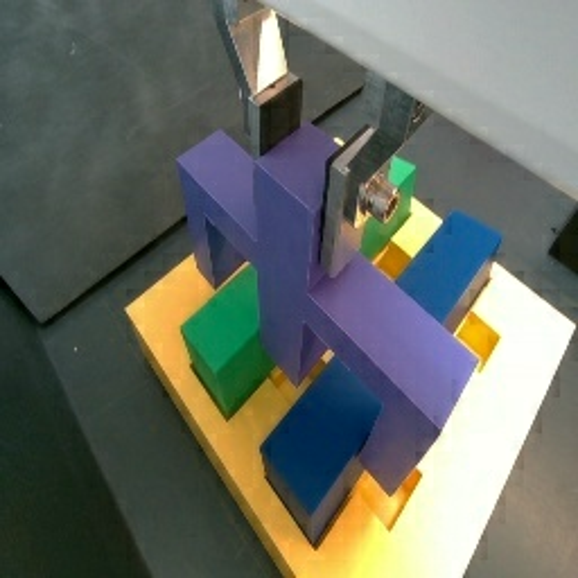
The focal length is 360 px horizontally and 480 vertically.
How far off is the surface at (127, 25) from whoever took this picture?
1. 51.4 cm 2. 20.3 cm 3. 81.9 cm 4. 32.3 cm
4

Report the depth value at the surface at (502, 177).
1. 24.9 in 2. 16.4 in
2

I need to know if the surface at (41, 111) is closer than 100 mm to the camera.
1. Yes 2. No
2

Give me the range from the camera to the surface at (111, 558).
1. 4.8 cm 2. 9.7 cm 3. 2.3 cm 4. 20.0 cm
4

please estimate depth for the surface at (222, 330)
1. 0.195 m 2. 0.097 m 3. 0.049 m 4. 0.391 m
1

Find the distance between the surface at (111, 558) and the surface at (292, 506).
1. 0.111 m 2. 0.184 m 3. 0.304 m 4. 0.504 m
1

